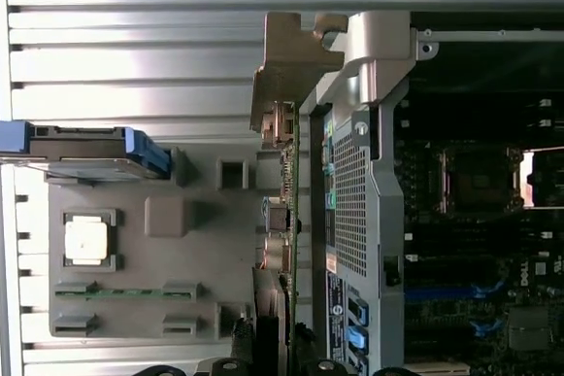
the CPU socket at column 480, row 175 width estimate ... 8.1 centimeters.
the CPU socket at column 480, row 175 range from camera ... 40.0 centimeters.
